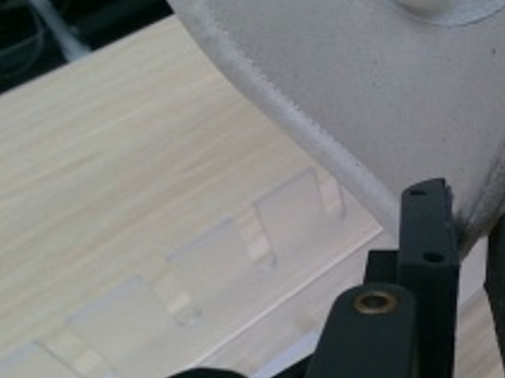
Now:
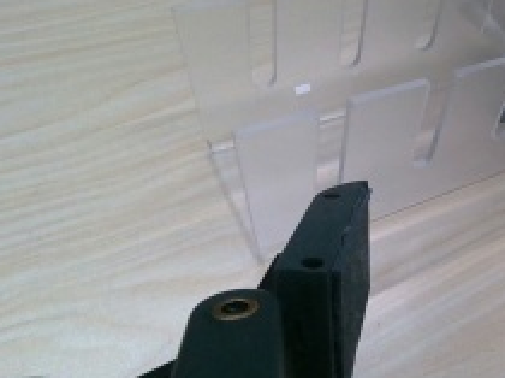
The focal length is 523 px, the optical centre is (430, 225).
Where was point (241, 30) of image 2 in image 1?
[46, 360]
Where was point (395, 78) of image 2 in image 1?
[252, 298]
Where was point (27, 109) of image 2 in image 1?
out of view
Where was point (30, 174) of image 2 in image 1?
out of view
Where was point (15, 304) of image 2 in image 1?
out of view
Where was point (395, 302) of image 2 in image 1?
out of view
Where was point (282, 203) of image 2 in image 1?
out of view
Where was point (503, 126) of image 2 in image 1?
hidden
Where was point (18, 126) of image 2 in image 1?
out of view
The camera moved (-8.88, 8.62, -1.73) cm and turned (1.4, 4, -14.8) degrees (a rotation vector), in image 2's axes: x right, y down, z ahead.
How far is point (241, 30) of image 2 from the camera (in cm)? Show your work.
Same point in image 1: (46, 360)
Lens distortion: too large to triangulate
Depth by eye ~ 19.1 cm
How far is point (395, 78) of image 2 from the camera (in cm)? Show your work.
Same point in image 1: (252, 298)
Lens distortion: small
Without the rotation = (252, 298) rotated by (-1.4, -4, 14.8) degrees = (195, 259)
Disparity in x = 195 - 395 = -200 px
Pixels from centre = 195 - 430 = -235 px
Depth = (focal length * move right - pixels from centre * move ahead) / disparity = (523 * (-8.88) - (-235) * (-1.73)) / (-200) = (-4644.24 - 406.55) / (-200) = -5050.79 / (-200) = 25.3 cm
